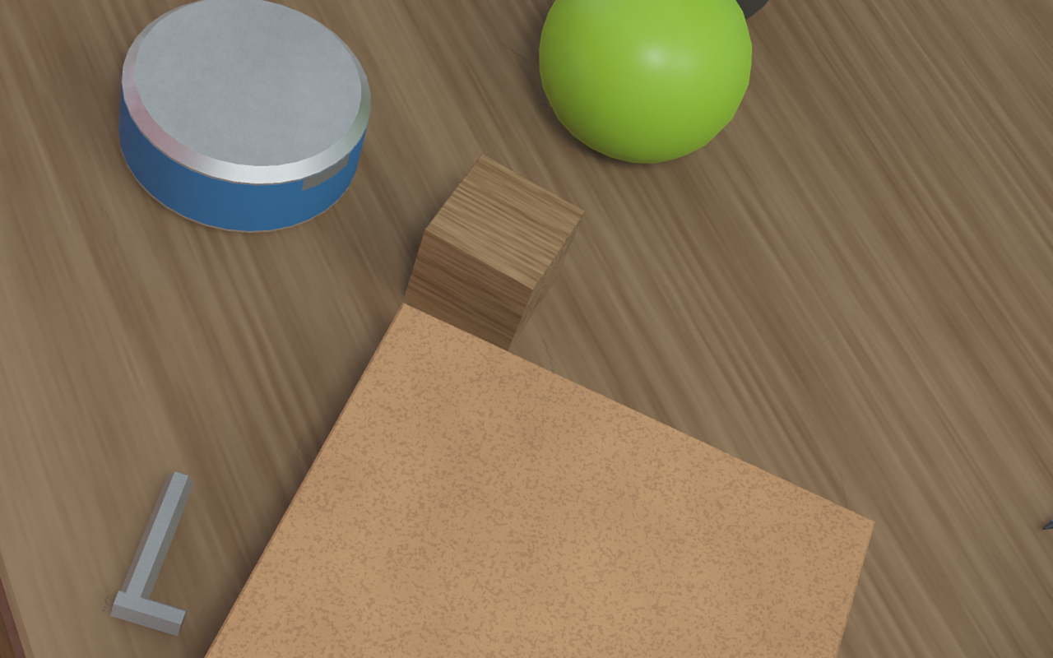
Q: camera to the can seen at (243,114) distance pls
Roughly is fine. Tell me briefly.
A: The camera is 22 inches from the can seen at (243,114).
Q: Which of the hex key seen at (152,561) and the spot at (617,192) is at the front, depth-wise? Tell me briefly.
A: The hex key seen at (152,561) is closer to the camera.
Q: Is the spot at (568,269) at less than 32 inches from the camera?
A: Yep.
Q: Please report the distance between the lens and the cube seen at (492,253). Roughly is fine. Tell me briefly.
A: Close to 21 inches.
Q: How far does the camera sit from the spot at (333,312)? Roughly is fine. Tell me briefly.
A: It's about 22 inches away.
Q: Tell me if the spot at (201,21) is beyond 40 inches from the camera.
A: Nope.
Q: What is the depth value of the spot at (985,651)? Roughly is fine. Tell me briefly.
A: It's about 22 inches away.
Q: Can you measure the can seen at (243,114) to the spot at (405,294)? Roughly is fine. Tell me briefly.
A: My estimate is 3 inches.
